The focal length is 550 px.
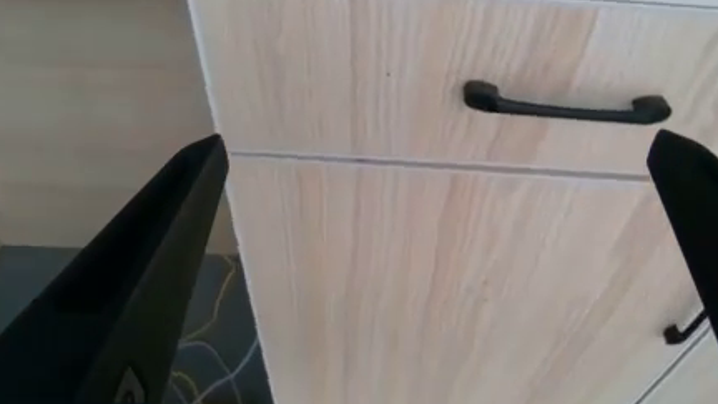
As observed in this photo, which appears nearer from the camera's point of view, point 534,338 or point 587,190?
point 587,190

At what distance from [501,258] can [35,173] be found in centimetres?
107.4

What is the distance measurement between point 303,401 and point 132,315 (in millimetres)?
721

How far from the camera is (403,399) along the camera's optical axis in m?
0.742

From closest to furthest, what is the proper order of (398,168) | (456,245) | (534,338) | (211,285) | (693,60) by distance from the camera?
(693,60) < (398,168) < (456,245) < (534,338) < (211,285)

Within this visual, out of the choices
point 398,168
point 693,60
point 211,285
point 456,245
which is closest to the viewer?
point 693,60

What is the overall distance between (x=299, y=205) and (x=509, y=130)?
6.46 inches

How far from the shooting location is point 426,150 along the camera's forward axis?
37.1cm

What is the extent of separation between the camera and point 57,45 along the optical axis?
942 mm

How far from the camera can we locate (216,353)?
47.48 inches

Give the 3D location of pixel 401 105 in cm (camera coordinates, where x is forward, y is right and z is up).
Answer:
(34.1, 2.7, 6.1)

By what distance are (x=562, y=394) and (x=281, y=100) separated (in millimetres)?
589

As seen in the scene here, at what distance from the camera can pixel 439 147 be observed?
368mm

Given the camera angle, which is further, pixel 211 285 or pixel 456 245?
pixel 211 285

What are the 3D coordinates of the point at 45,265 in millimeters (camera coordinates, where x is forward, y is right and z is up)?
(1344, -726, -145)

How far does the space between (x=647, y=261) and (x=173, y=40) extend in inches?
30.90

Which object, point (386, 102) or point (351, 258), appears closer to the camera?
point (386, 102)

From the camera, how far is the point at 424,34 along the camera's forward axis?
30.1cm

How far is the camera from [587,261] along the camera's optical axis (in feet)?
1.567

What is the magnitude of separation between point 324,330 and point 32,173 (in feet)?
2.968

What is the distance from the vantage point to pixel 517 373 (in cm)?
66.5

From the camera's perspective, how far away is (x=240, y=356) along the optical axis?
1.204 m

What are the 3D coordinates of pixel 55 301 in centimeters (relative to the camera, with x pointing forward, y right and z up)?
(8.0, -4.2, -1.4)
